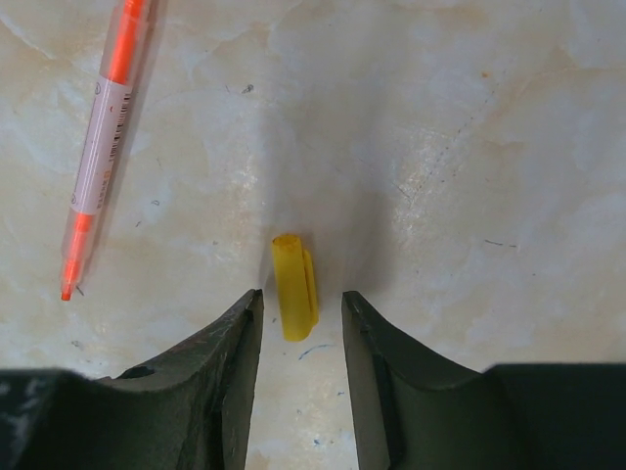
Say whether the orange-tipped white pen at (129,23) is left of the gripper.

Yes.

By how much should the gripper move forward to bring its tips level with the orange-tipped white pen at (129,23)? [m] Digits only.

0.038

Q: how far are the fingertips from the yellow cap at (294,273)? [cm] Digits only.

1.1

